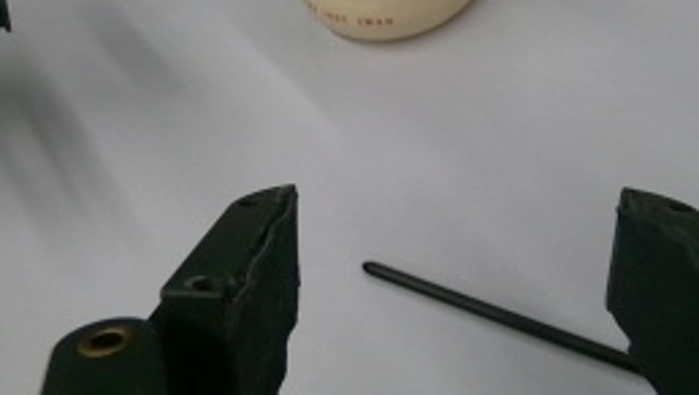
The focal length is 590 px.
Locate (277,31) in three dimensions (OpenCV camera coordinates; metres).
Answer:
(-0.040, -0.094, 0.335)

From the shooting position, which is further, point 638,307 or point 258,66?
point 258,66

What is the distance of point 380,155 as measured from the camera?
0.268 m

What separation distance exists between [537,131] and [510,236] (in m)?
0.053

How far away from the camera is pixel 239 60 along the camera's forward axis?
0.329 m

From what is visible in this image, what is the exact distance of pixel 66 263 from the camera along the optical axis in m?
0.285

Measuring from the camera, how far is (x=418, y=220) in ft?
0.802

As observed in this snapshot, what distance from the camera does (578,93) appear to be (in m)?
0.256

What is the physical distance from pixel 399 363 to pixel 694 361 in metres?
0.149

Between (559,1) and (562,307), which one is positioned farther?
(559,1)

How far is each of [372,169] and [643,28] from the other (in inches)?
5.71

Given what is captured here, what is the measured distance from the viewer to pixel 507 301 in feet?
0.708

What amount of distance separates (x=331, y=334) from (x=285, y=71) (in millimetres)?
149

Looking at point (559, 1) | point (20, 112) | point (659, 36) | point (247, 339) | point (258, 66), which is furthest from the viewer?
point (20, 112)

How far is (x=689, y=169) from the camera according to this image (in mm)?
223

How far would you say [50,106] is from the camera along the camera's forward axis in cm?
35.2

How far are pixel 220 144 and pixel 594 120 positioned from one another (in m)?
0.177

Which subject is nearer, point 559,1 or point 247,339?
point 247,339

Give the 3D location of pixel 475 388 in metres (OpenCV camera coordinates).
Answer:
(0.044, 0.066, 0.203)

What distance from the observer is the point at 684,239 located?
77mm

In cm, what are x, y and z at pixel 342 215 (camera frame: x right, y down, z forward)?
(-0.2, 0.7, 25.6)

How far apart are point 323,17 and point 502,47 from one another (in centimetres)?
9.2

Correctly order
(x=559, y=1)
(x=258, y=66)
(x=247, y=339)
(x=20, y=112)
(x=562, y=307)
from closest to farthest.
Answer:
(x=247, y=339) < (x=562, y=307) < (x=559, y=1) < (x=258, y=66) < (x=20, y=112)
